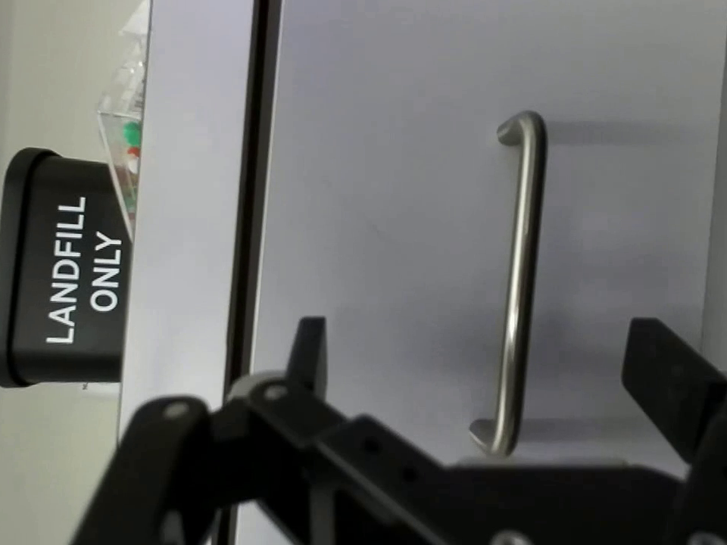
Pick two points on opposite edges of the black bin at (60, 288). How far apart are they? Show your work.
Physical size ≈ 17.4 cm
Edges: (51, 381), (70, 159)
Apparent size = √((70 - 51)² + (381 - 159)²) = 223 px
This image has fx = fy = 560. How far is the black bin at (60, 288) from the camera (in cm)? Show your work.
Depth = focal length × physical size / apparent size = 560 × 17.4 / 223 = 43.7 cm
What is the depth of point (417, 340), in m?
0.184
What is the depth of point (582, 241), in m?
0.187
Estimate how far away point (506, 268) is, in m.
0.186
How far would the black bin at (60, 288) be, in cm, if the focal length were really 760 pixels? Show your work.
Depth = focal length × physical size / apparent size = 760 × 17.4 / 223 = 59.3 cm
